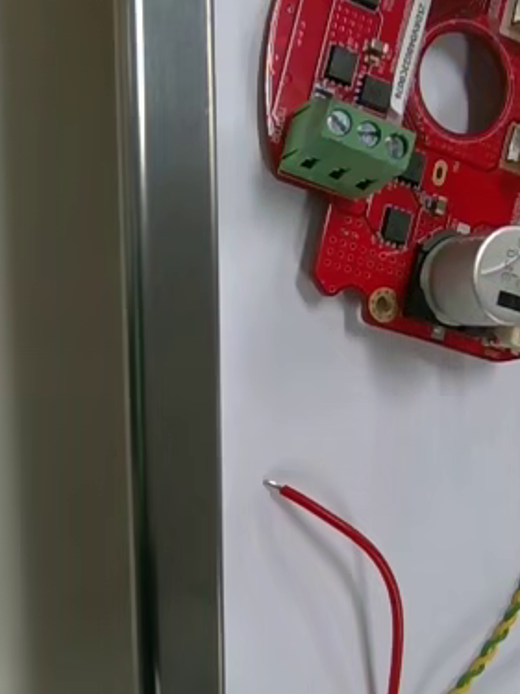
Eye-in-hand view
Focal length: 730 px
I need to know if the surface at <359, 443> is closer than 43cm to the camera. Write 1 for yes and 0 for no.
1
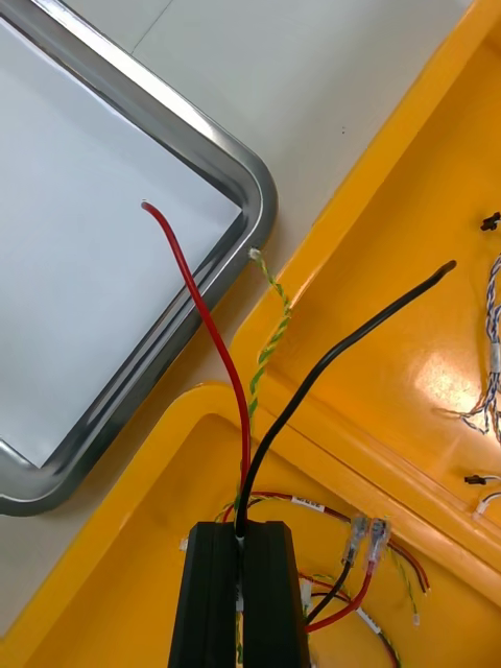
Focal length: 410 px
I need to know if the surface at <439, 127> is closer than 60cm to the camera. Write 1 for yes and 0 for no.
1
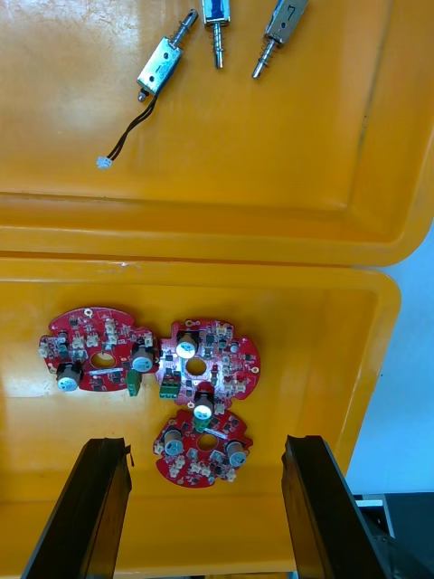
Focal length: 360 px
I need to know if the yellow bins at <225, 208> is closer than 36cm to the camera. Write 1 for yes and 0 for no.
1
